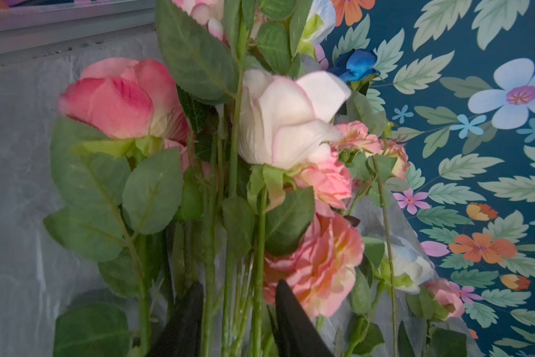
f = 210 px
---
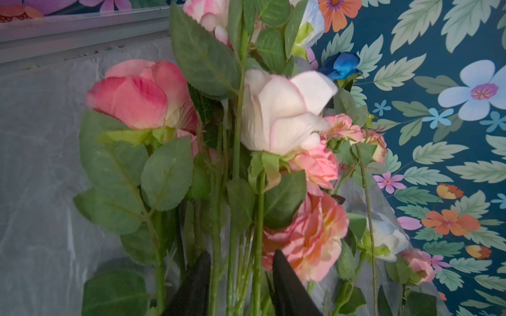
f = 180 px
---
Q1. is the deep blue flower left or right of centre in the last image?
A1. Right

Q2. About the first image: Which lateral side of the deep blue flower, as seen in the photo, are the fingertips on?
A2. Left

